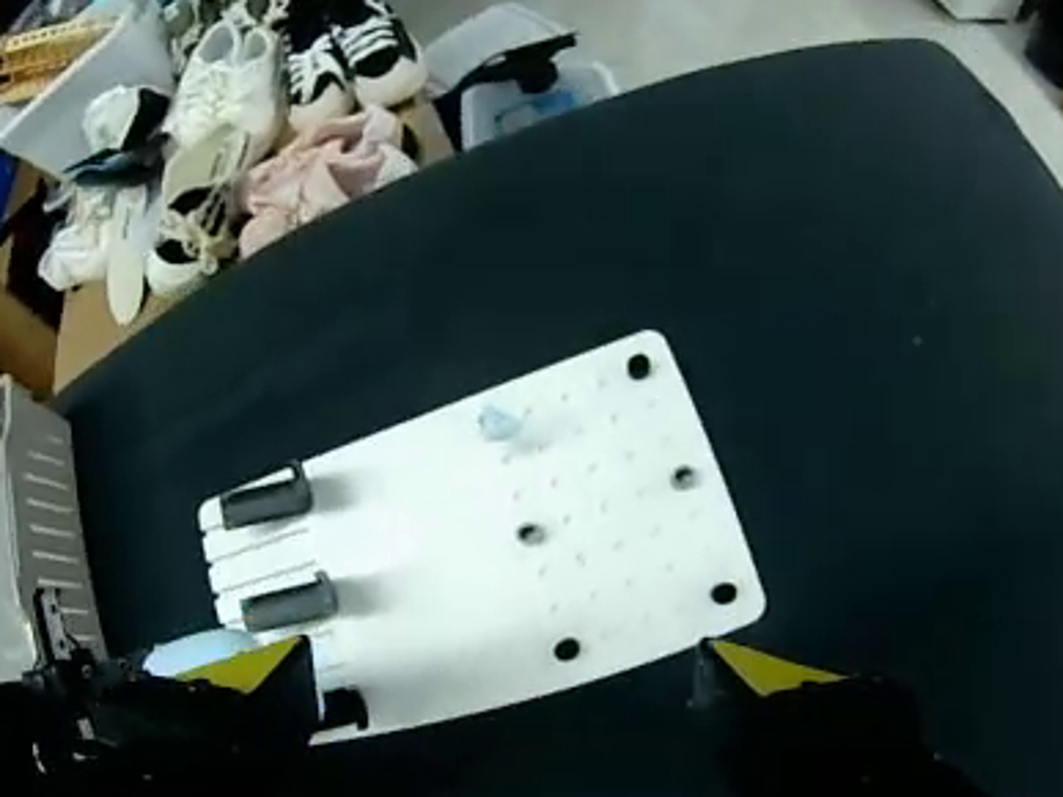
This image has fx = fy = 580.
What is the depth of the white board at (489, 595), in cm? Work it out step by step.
Physical span ≈ 16.0 cm
Opposite edges: (423, 416), (528, 700)
Apparent span = √((528 − 423)² + (700 − 416)²) = 303 px
Distance from the camera = focal length × physical span / apparent span = 580 × 16.0 / 303 = 30.6 cm
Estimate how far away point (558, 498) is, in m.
0.289
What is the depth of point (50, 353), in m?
1.159
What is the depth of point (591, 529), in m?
0.283
